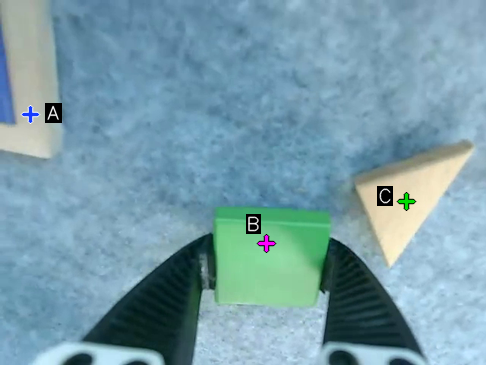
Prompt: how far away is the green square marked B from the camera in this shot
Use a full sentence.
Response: The z-distance from the camera to the green square marked B is 10.7 cm.

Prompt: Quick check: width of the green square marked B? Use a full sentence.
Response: To fit around the green square marked B, the fingers should spread 3.5 cm.

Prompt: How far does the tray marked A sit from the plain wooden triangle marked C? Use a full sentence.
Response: In the real scene, the plain wooden triangle marked C and the tray marked A are separated by 12.0 cm, point to point.

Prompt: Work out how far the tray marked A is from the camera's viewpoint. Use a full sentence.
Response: From the lens, the tray marked A is about 10.5 cm away.

